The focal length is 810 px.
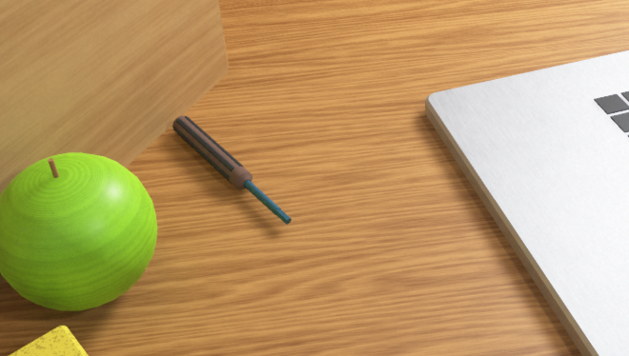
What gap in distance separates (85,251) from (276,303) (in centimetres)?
9.9

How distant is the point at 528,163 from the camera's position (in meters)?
0.46

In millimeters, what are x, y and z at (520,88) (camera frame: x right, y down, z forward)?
(132, -58, 513)

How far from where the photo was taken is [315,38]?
0.59 meters

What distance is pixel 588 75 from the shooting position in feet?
1.70

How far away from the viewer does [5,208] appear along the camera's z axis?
377 mm

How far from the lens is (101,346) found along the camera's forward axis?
396 millimetres

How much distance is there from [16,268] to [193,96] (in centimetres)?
19.8

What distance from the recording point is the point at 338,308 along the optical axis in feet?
1.33

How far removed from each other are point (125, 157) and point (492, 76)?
24.8cm

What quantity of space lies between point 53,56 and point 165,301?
0.14 metres

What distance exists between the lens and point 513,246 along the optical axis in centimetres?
42.3

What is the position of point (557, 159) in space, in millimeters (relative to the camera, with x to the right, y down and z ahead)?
(139, -11, 460)

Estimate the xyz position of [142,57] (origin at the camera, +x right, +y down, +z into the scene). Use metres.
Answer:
(-0.102, -0.071, 0.478)

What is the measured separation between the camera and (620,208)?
0.43m

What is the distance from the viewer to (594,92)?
505 millimetres
